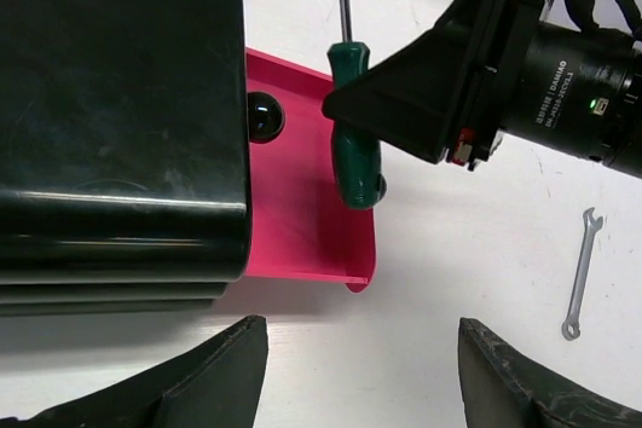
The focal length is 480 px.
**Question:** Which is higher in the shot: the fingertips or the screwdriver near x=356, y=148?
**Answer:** the screwdriver near x=356, y=148

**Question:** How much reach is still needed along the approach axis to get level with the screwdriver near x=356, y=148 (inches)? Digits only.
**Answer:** 6.0

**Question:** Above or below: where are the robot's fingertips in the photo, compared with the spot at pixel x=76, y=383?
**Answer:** above

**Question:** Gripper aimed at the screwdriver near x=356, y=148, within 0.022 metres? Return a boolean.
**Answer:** false

